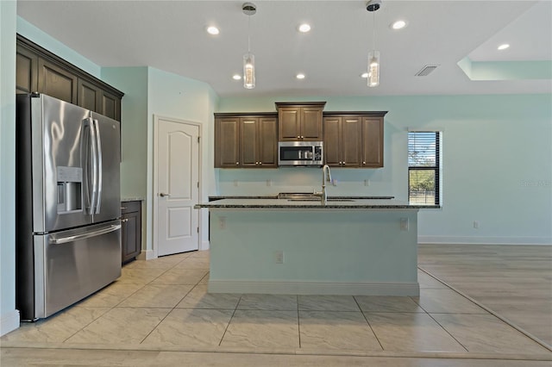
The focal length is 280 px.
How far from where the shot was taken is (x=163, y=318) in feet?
7.51

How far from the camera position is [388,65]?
3.97 metres

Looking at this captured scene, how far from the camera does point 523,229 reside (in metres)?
5.17

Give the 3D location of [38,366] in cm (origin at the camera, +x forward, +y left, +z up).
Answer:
(170, 144, -111)

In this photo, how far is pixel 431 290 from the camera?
288cm

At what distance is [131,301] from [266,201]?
160cm

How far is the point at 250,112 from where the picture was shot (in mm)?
5211

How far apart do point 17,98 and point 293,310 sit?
9.13ft

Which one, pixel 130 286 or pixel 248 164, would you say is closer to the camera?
pixel 130 286

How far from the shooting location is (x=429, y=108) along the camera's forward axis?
5309 millimetres

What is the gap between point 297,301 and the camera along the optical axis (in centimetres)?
262

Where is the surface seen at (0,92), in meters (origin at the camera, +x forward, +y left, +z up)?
(2.02, 1.98, 0.65)

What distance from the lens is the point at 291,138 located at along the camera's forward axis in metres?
4.96

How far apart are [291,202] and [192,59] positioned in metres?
2.44

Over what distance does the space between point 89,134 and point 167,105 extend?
73.6 inches

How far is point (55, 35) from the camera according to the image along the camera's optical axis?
3.21m

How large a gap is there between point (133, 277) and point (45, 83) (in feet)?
7.44

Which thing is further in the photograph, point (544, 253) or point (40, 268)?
point (544, 253)

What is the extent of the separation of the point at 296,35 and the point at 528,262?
445cm

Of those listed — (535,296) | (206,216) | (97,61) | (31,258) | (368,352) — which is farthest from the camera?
(206,216)

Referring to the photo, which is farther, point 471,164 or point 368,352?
point 471,164

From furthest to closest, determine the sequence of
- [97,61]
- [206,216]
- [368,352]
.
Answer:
1. [206,216]
2. [97,61]
3. [368,352]

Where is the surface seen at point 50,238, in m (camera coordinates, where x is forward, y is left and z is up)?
(2.22, 1.78, -0.43)
